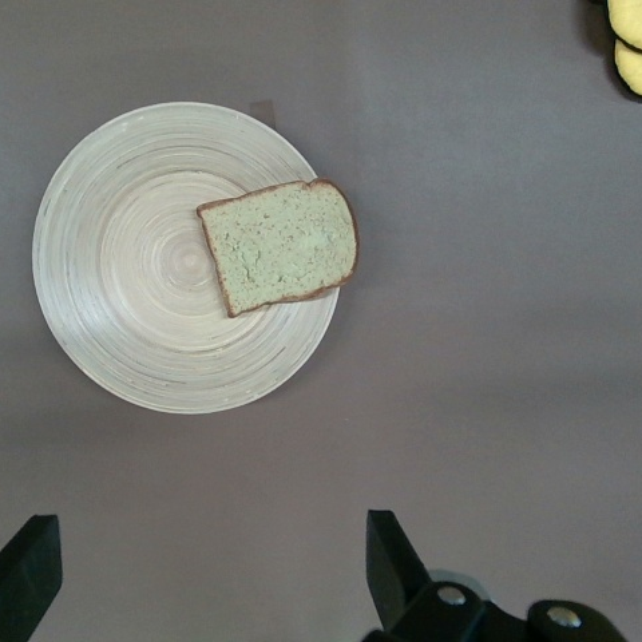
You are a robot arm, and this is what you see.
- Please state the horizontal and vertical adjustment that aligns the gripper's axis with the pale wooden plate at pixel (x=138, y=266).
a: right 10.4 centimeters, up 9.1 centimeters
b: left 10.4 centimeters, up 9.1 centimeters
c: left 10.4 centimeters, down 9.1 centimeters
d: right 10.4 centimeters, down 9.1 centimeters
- b: left 10.4 centimeters, up 9.1 centimeters
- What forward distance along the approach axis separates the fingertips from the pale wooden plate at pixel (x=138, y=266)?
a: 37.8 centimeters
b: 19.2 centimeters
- a: 37.8 centimeters
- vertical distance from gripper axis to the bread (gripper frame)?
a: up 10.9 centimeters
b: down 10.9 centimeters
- a: up 10.9 centimeters
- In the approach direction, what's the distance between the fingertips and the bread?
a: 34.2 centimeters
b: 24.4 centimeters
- a: 34.2 centimeters
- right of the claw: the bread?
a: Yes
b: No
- a: Yes
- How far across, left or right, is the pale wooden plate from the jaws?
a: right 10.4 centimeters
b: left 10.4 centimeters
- b: left 10.4 centimeters
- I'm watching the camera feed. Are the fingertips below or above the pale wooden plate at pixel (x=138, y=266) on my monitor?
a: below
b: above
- a: below
